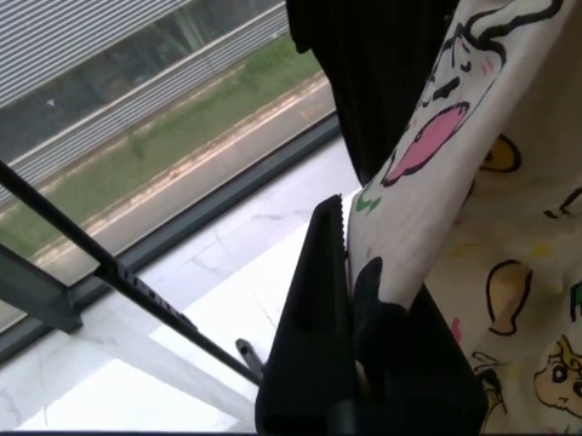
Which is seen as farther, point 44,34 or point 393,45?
point 44,34

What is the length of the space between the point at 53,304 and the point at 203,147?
0.634 m

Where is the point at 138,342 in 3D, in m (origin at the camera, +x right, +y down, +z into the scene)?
(-0.425, 0.350, 1.136)

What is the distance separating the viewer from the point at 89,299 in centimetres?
125.0

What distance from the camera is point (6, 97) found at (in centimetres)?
95.6

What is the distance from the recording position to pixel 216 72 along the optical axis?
3.968 feet

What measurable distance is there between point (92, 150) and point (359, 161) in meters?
0.762

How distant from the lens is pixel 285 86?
1.363 metres

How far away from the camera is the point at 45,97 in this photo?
1.001 meters

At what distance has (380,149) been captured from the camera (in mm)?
801

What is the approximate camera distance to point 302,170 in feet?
4.511

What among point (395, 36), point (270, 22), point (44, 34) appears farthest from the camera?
point (270, 22)

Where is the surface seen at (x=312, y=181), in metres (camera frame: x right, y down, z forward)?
(0.076, -0.125, 1.337)

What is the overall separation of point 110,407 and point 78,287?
1.319 feet

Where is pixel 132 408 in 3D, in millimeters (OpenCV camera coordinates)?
(-399, 485, 1022)

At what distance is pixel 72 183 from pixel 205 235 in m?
0.408

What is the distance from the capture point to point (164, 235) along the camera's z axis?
4.315 ft

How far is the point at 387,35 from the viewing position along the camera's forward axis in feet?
2.012

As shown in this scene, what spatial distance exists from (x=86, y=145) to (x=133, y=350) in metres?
0.583

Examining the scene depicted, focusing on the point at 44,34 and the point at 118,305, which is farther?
the point at 118,305

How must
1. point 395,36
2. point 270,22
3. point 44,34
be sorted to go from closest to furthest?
point 395,36
point 44,34
point 270,22

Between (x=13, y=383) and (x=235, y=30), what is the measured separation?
3.878 feet

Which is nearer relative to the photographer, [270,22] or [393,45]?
[393,45]
